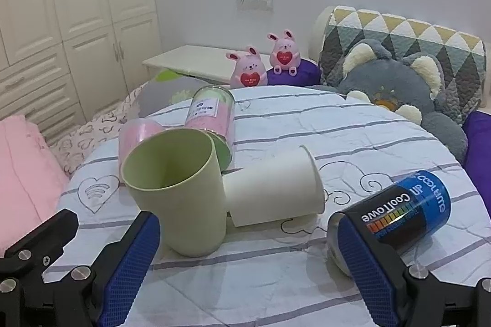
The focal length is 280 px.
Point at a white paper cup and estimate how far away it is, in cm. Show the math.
Pixel: (283, 186)
Endpoints: (268, 158), (278, 220)
Apparent size = sqrt((278 - 268)^2 + (220 - 158)^2) = 63 px
Real size ≈ 6.0 cm
Depth = focal length * real size / apparent size = 280 * 6.0 / 63 = 26.7 cm
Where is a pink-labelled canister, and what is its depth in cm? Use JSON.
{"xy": [210, 114], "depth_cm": 34.9}
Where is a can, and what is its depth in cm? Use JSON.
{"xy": [412, 208], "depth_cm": 20.1}
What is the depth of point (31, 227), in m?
0.532
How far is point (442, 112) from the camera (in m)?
0.773
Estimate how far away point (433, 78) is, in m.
0.770
